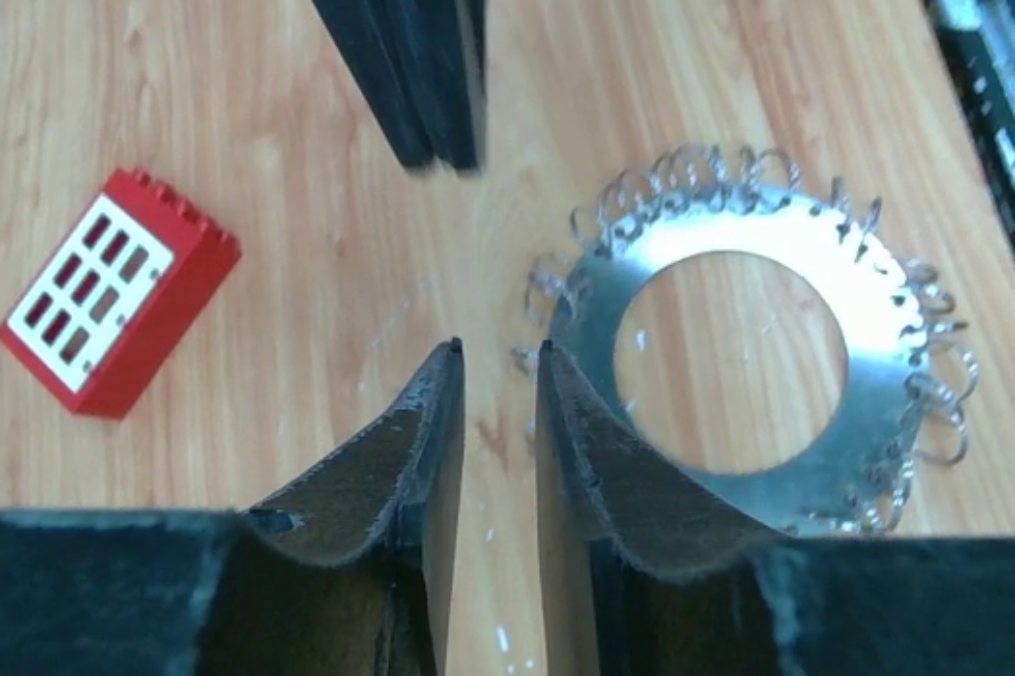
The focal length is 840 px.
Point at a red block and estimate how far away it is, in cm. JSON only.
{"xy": [103, 315], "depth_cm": 36.2}
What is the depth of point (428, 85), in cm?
11.6
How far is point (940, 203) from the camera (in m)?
0.310
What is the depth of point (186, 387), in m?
0.380
